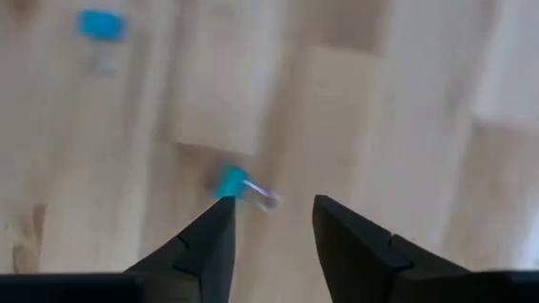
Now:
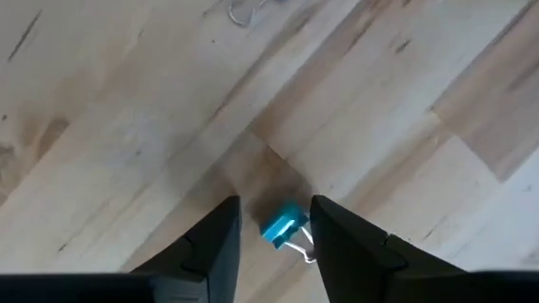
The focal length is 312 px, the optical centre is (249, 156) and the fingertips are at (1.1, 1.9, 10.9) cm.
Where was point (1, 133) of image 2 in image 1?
[10, 238]
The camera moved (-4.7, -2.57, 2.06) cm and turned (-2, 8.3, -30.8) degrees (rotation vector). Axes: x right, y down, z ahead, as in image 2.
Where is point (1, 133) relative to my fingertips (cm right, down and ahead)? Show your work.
Match in image 1: (10, 238)
Lens distortion: small
Without the rotation = (10, 238) rotated by (2, -8.3, 30.8) degrees = (-76, 73)
Disparity in x = -76 - 1 = -77 px
Pixels from centre = -76 - 249 = -325 px
Depth = (focal length * move right - pixels from centre * move ahead) / disparity = (312 * (-4.7) - (-325) * 2.06) / (-77) = (-1466.4 - (-669.5)) / (-77) = -796.9 / (-77) = 10.3 cm
Right of the camera = (x - centre x) * depth / focal length = (1 - 249) * 10.3 / 312 = -8.2 cm
Down from the camera = (y - centre y) * depth / focal length = (133 - 156) * 10.3 / 312 = -0.8 cm
From the fingertips = (right, down, depth) - fingertips = (-8.2, -0.8, 10.3) - (1.1, 1.9, 10.9) = (-9.3, -2.7, -0.6) cm
Would the fingertips close on that exact spot? no
